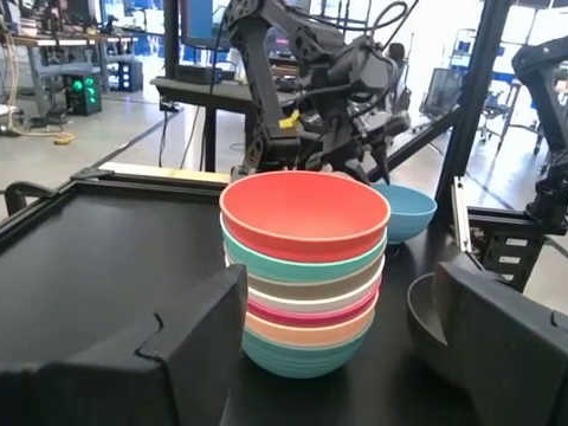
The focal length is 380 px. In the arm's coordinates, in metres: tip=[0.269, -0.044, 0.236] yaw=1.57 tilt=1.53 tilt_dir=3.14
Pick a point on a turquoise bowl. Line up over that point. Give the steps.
Turquoise bowl: at (288, 361)
Where the gripper would land: below the picture
Gap right in the picture ≈ -0.006 m
Gap up in the picture ≈ 0.176 m
Picture right, in the arm's axes = (cos(yaw), sin(yaw)) = (cos(1.57), sin(1.57)) = (0.001, 1.000)
Picture up, in the arm's axes = (-sin(yaw), cos(yaw)) = (-1.000, 0.001)
Move = gap right · picture right + gap up · picture up = -0.006 · (0.001, 1.000) + 0.176 · (-1.000, 0.001) = (-0.176, -0.006) m
Goal = tip + move = (0.269, -0.044) + (-0.176, -0.006) = (0.093, -0.050) m
Length of the move = √((-0.176)² + (-0.006)²) = 0.176 m
Lined up already (within 0.02 m)? 0.176 ≥ 0.02, so no
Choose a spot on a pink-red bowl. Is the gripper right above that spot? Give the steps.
Pink-red bowl: at (279, 317)
Where the gripper would land: below the picture
Gap right in the picture ≈ -0.017 m
Gap up in the picture ≈ 0.170 m
Picture right, in the arm's axes = (cos(yaw), sin(yaw)) = (cos(1.57), sin(1.57)) = (0.001, 1.000)
Picture up, in the arm's axes = (-sin(yaw), cos(yaw)) = (-1.000, 0.001)
Move = gap right · picture right + gap up · picture up = -0.017 · (0.001, 1.000) + 0.170 · (-1.000, 0.001) = (-0.170, -0.017) m
Goal = tip + move = (0.269, -0.044) + (-0.170, -0.017) = (0.099, -0.061) m
Length of the move = √((-0.170)² + (-0.017)²) = 0.171 m
Lined up (within 0.02 m)? 0.171 ≥ 0.02, so no
